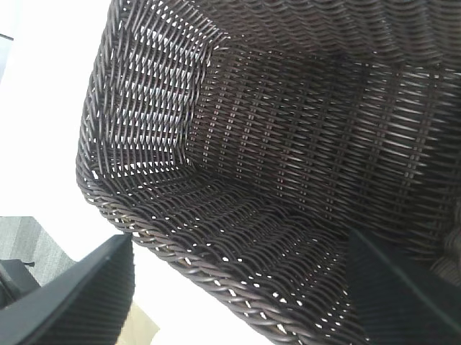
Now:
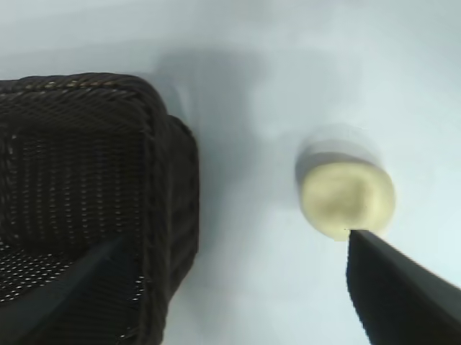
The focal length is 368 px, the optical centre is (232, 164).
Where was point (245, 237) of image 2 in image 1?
out of view
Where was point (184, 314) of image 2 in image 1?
out of view
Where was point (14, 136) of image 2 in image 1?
[217, 47]
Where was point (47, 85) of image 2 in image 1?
out of view
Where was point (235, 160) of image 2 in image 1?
out of view
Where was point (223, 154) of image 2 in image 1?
out of view
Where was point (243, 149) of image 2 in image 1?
out of view
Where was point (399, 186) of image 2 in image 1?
out of view
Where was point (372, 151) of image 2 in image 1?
out of view
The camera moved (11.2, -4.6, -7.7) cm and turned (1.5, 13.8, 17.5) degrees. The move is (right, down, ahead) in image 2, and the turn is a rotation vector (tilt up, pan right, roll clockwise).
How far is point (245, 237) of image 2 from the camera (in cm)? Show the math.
Same point in image 1: out of view, so can't triangulate
Estimated depth ≈ 31.4 cm
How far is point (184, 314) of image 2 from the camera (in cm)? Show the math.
Same point in image 1: out of view, so can't triangulate
Estimated depth ≈ 32.7 cm
